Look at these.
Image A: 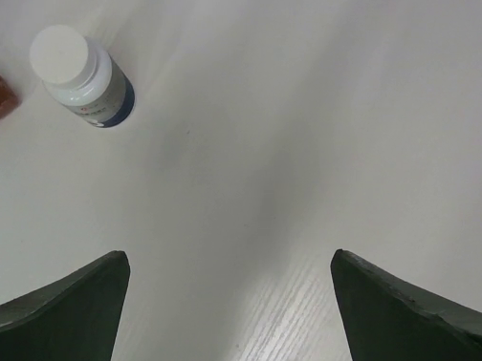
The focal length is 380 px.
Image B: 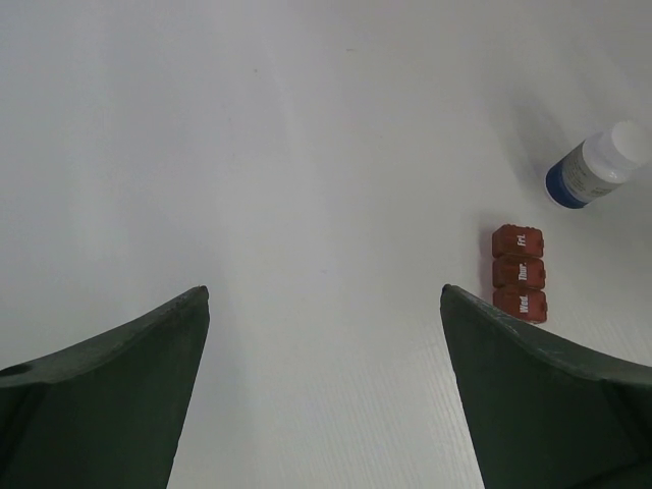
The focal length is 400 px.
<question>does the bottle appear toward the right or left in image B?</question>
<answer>Right.</answer>
